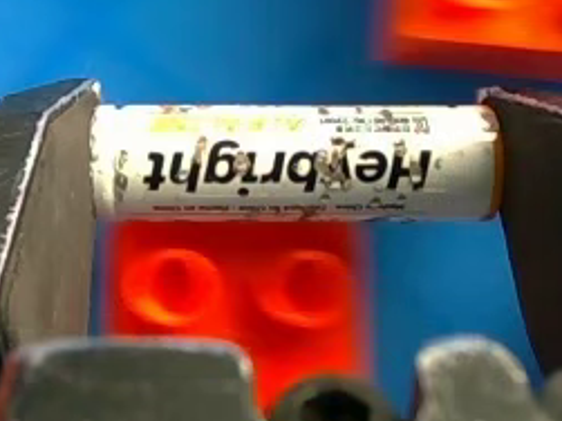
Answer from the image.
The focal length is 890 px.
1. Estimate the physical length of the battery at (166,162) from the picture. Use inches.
1.9 inches
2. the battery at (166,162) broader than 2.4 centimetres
No
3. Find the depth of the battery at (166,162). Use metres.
0.104 metres
